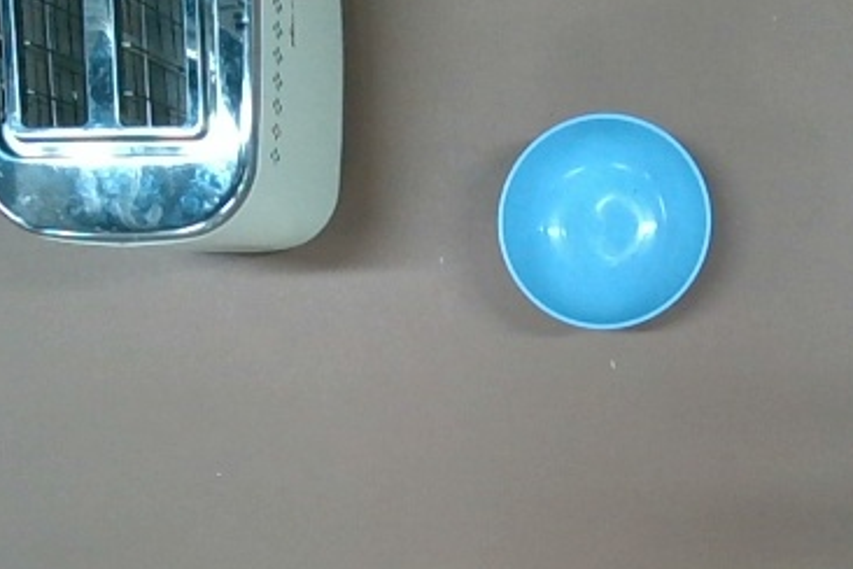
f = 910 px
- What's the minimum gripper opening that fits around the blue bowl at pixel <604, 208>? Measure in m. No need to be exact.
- It measures about 0.14 m.
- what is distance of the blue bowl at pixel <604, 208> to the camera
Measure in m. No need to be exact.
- About 0.61 m from the camera.
